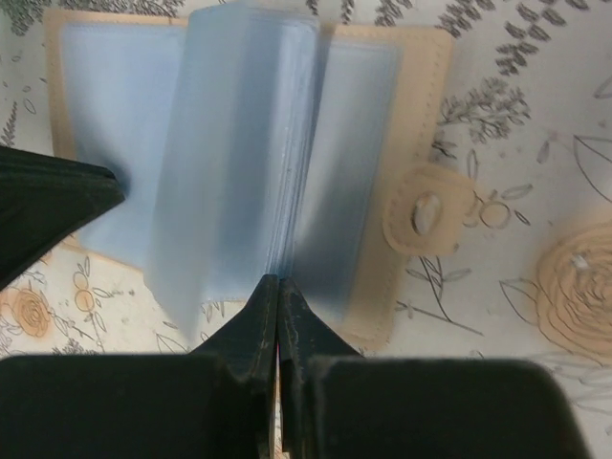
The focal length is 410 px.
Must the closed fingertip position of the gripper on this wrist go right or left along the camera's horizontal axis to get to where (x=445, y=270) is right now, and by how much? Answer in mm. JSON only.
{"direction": "right", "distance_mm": 55}

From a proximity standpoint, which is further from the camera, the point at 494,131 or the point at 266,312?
the point at 494,131

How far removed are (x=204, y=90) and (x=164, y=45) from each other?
28 mm

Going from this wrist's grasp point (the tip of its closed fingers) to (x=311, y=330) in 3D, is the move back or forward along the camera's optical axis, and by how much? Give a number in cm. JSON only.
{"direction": "back", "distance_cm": 5.7}

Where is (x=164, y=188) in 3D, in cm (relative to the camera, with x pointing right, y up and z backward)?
(-5.8, 1.7, -16.7)

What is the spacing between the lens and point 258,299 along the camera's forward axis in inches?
4.45

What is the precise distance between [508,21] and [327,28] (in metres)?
0.054

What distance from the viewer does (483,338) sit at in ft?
0.444

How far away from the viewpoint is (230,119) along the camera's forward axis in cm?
14.9

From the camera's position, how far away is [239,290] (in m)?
0.161

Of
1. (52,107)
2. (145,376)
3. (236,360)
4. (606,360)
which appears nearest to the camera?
(145,376)

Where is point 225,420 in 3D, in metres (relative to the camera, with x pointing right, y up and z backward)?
(-0.008, -0.018, -0.039)

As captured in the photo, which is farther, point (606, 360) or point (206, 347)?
point (606, 360)

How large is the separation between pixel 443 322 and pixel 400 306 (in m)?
0.015

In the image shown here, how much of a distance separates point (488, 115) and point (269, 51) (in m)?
0.074

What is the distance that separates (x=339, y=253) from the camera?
0.147 meters

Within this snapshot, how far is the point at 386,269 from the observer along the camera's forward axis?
14.2cm

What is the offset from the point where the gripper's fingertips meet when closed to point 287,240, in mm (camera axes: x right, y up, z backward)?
(3, 16, -3)

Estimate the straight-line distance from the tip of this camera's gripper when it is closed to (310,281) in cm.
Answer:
1.2

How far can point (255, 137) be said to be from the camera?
0.148 m

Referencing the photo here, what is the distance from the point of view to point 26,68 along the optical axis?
18.9cm

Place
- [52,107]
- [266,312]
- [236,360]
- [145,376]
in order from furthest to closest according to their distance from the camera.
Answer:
1. [52,107]
2. [266,312]
3. [236,360]
4. [145,376]

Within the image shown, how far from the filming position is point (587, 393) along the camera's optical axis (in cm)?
12.7

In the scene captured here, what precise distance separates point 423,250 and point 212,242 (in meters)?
0.077

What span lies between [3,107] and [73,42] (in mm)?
59

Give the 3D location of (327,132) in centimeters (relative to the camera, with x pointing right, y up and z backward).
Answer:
(0.7, 3.3, -14.2)
